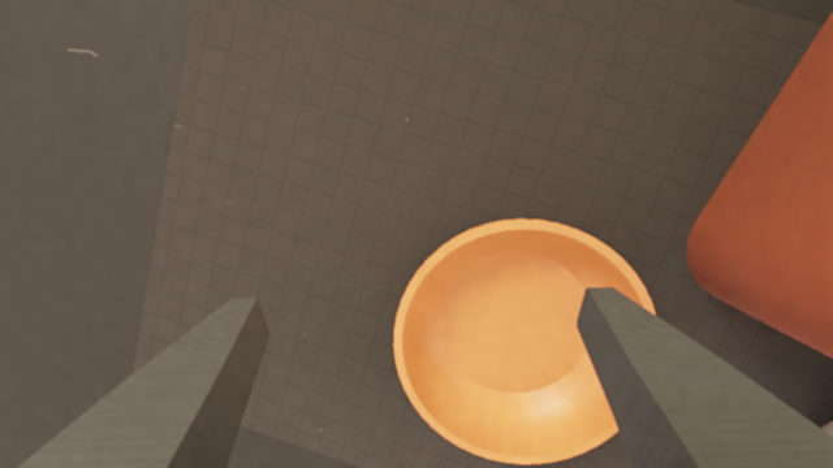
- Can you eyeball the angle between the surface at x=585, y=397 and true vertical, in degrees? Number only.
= 38
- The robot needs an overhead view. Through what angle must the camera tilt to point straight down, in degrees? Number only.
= 12
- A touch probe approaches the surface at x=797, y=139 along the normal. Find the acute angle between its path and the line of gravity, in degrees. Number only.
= 90
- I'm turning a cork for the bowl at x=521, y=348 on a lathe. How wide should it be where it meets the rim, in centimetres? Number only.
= 11
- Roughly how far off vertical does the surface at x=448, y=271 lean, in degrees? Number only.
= 48
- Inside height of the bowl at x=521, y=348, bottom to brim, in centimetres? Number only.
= 3
